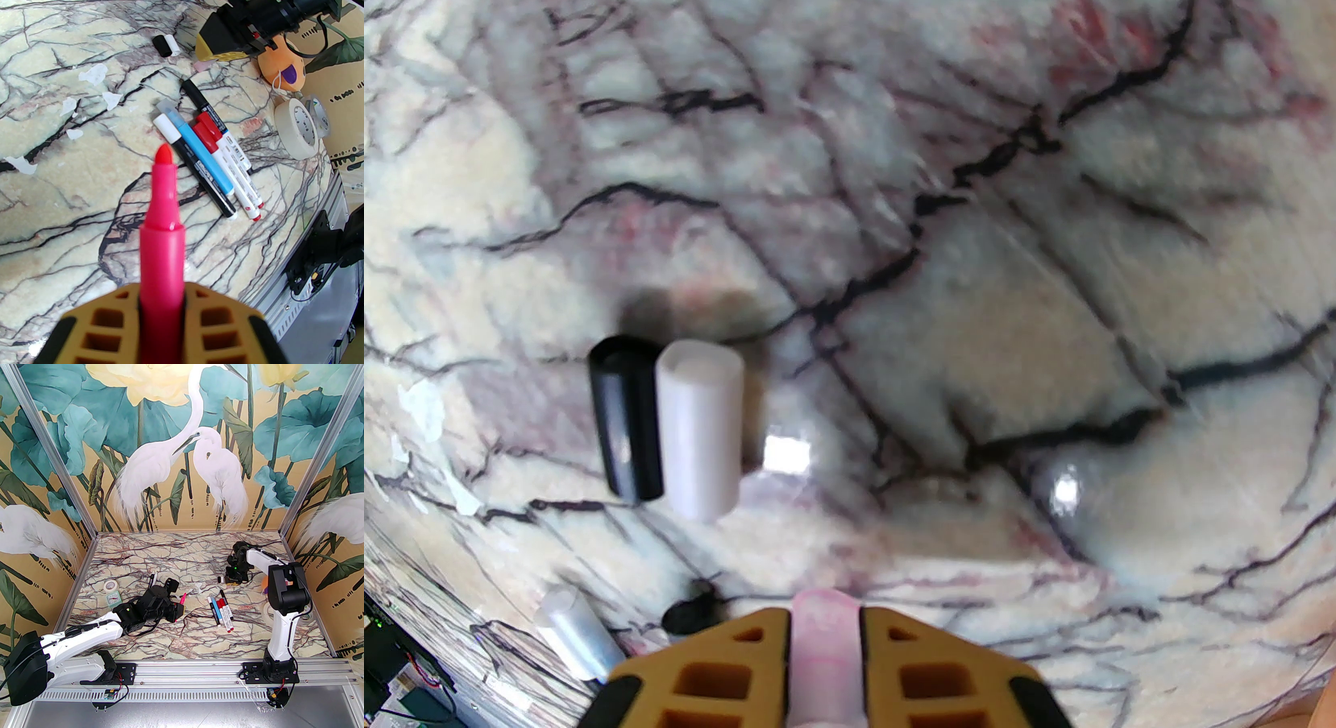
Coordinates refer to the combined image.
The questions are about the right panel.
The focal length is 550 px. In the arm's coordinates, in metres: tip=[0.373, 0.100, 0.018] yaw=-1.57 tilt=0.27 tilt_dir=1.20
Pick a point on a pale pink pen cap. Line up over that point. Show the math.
Pale pink pen cap: at (823, 631)
Where the gripper would land: (841, 590)
Offset right in the picture ≈ 0.000 m
Offset up in the picture ≈ 0.002 m
Picture right, in the arm's axes = (cos(yaw), sin(yaw)) = (cos(-1.57), sin(-1.57)) = (0.001, -1.000)
Picture up, in the arm's axes = (-sin(yaw), cos(yaw)) = (1.000, 0.001)
Move = offset right × picture right + offset up × picture up = 0.000 × (0.001, -1.000) + 0.002 × (1.000, 0.001) = (0.002, 0.000) m
New position = tip + move = (0.373, 0.100) + (0.002, 0.000) = (0.375, 0.100) m
Distance to move = √(0.002² + 0.000²) = 0.002 m
Lined up before moving (within 0.02 m)? 0.002 < 0.02, so yes
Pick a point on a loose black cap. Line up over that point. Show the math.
Loose black cap: at (624, 418)
Where the gripper would land: (841, 590)
Offset right in the picture ≈ -0.041 m
Offset up in the picture ≈ 0.028 m
Picture right, in the arm's axes = (cos(yaw), sin(yaw)) = (cos(-1.57), sin(-1.57)) = (0.001, -1.000)
Picture up, in the arm's axes = (-sin(yaw), cos(yaw)) = (1.000, 0.001)
Move = offset right × picture right + offset up × picture up = -0.041 × (0.001, -1.000) + 0.028 × (1.000, 0.001) = (0.028, 0.041) m
New position = tip + move = (0.373, 0.100) + (0.028, 0.041) = (0.401, 0.141) m
Distance to move = √(0.028² + 0.041²) = 0.050 m
Lined up before moving (within 0.02 m)? 0.050 ≥ 0.02, so no
